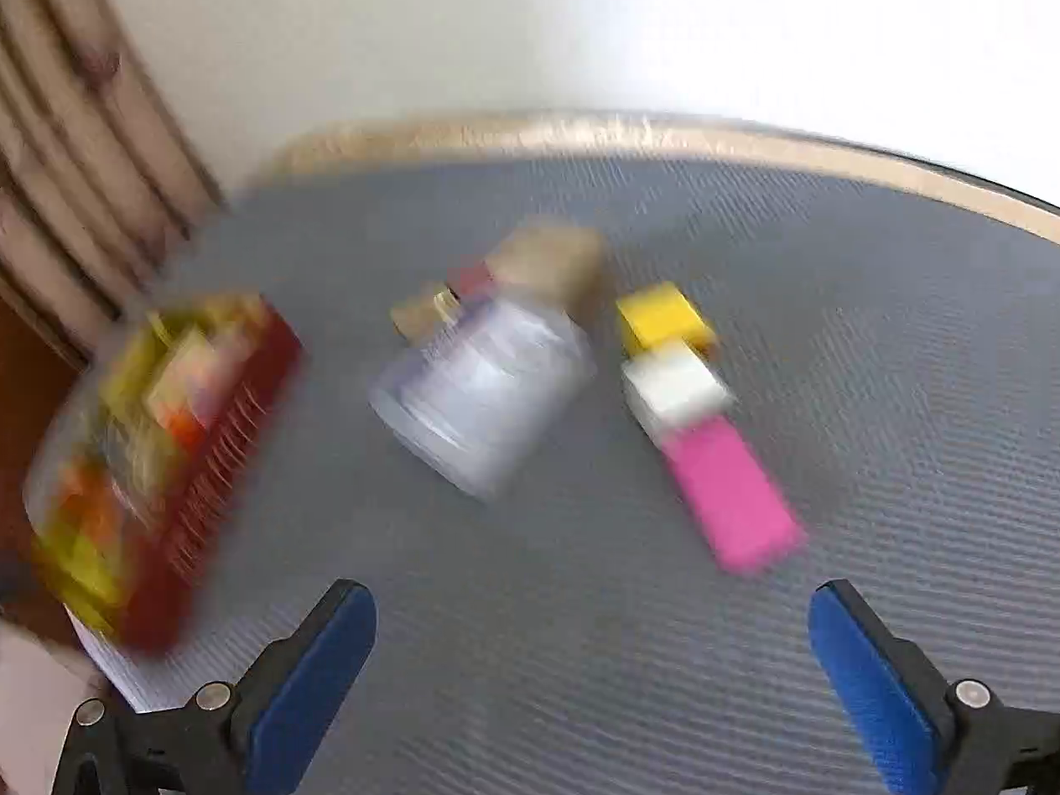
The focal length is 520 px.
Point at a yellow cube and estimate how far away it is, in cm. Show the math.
Location: (662, 317)
Edges: (621, 321), (704, 318)
Size in the image = √((704 − 621)² + (321 − 318)²) = 83 px
Physical size ≈ 3.7 cm
Distance from the camera = focal length × physical size ÷ size in the image = 520 × 3.7 ÷ 83 = 23.2 cm
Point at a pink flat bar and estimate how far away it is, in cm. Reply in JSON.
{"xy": [734, 499], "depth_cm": 18.3}
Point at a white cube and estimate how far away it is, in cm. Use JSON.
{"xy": [675, 388], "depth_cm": 19.8}
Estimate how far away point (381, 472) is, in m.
0.235
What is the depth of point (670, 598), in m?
0.184
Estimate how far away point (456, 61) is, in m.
0.387
